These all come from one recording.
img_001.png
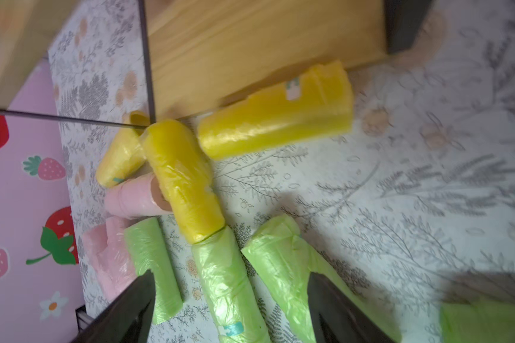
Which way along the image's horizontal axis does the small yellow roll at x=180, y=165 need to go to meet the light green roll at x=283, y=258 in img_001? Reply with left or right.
right

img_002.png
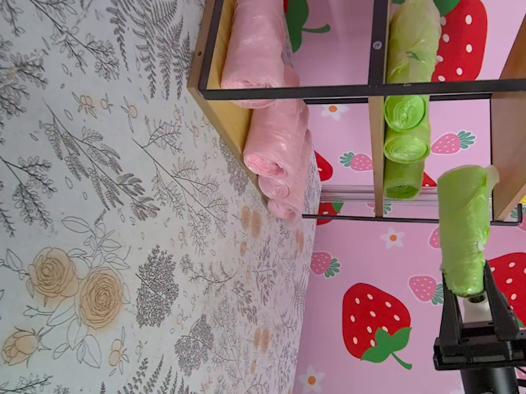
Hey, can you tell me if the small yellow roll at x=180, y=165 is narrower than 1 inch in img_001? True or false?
false

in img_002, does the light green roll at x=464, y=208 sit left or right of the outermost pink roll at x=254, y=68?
right

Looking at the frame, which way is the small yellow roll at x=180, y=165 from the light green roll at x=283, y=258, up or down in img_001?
up

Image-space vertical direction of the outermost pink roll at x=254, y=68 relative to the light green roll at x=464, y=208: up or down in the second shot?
up

